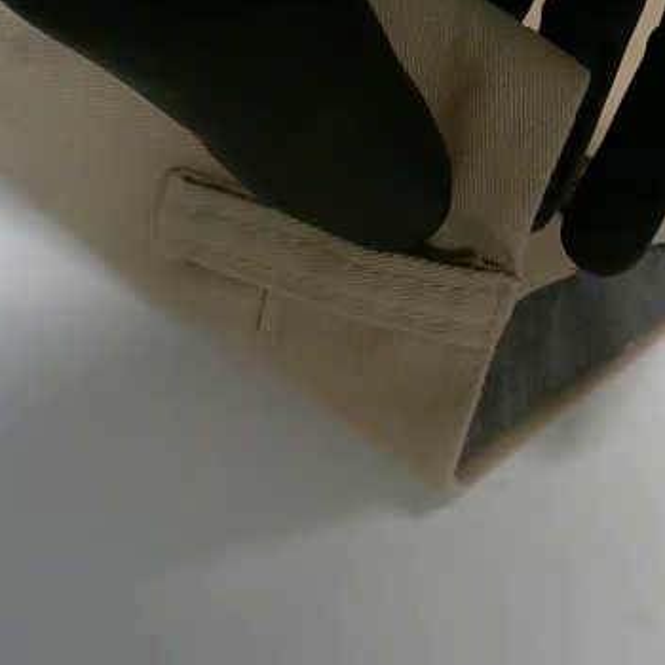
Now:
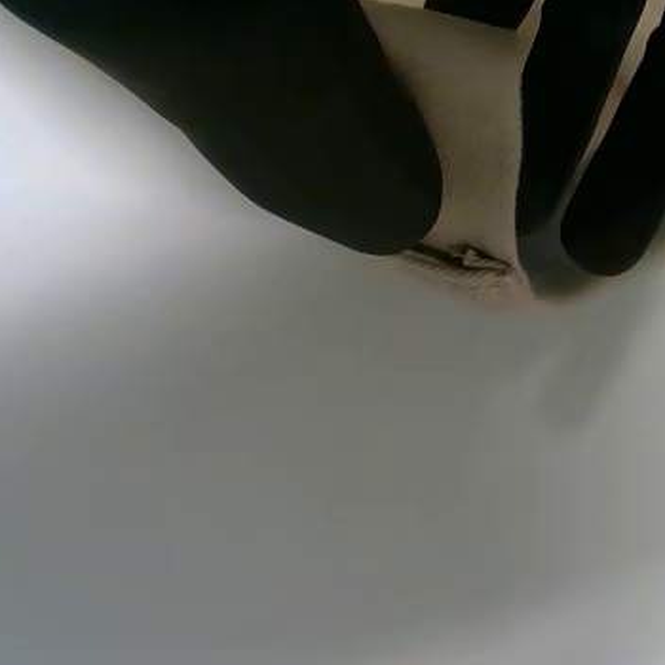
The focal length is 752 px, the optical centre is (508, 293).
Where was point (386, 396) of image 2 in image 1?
[34, 642]
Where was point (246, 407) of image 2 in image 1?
out of view
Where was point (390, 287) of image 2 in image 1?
[70, 472]
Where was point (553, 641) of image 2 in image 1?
out of view
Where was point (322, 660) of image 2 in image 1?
out of view
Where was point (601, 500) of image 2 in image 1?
out of view
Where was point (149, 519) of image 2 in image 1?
out of view
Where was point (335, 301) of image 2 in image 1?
out of view
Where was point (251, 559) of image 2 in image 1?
out of view
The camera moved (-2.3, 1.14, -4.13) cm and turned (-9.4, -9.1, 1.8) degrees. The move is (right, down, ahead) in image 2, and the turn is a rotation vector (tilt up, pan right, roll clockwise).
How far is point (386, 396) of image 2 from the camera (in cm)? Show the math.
Same point in image 1: (34, 642)
Lens distortion: too large to triangulate
Depth by eye ≈ 16.9 cm
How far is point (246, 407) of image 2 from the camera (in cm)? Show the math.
Same point in image 1: out of view, so can't triangulate
Depth by eye ≈ 15.7 cm
